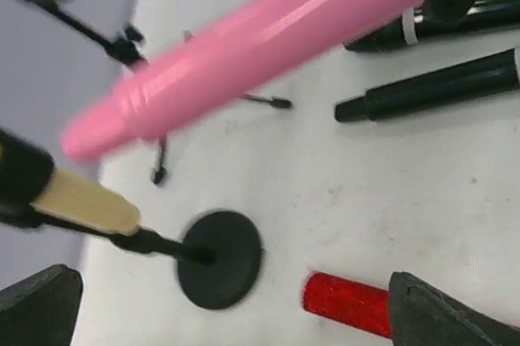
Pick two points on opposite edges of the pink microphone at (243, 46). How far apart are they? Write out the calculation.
True size ≈ 2.9 cm
Opposite edges: (227, 15), (263, 82)
Size in pixels = √((263 - 227)² + (82 - 15)²) = 76 px
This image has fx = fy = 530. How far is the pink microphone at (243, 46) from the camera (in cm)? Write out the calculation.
Distance = focal length · true size / size in pixels = 530 · 2.9 / 76 = 20.2 cm
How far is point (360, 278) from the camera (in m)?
0.487
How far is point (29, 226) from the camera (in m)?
0.381
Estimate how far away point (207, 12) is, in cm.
66.4
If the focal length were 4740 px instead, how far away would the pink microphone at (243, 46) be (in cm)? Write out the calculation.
Distance = focal length · true size / size in pixels = 4740 · 2.9 / 76 = 180.9 cm
